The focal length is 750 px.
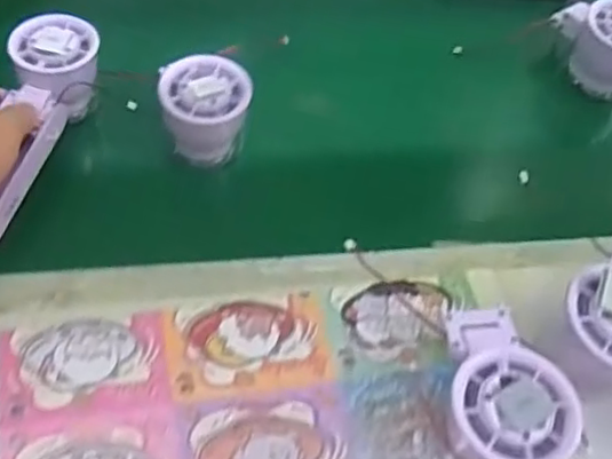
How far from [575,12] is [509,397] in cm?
33.1

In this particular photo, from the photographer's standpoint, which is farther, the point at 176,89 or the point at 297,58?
the point at 297,58

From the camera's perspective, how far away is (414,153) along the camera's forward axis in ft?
1.952

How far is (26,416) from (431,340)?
0.226 metres

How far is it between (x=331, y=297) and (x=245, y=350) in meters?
0.061

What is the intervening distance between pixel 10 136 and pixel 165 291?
12.6 cm

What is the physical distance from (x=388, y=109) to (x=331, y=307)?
0.196 metres

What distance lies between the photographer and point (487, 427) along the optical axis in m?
0.373

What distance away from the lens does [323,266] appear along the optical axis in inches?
18.32

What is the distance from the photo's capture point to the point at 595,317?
1.343ft

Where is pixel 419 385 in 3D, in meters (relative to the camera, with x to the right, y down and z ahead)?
(0.060, 0.084, 0.430)

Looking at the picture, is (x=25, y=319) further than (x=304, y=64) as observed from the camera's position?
No

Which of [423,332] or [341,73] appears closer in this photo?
[423,332]

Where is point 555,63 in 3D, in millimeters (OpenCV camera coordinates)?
(190, -129, 598)

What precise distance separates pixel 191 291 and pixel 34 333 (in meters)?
0.092

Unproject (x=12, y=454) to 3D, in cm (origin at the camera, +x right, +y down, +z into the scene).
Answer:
(-15.0, 11.5, 37.8)

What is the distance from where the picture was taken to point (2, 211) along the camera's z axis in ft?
1.374

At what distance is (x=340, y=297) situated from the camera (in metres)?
0.448

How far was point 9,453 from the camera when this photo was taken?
0.378m

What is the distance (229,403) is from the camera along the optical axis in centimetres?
41.0

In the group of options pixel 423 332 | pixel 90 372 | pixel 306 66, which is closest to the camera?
pixel 90 372

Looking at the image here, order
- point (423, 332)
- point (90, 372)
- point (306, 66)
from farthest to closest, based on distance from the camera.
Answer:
point (306, 66)
point (423, 332)
point (90, 372)

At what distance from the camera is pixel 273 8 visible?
590 millimetres
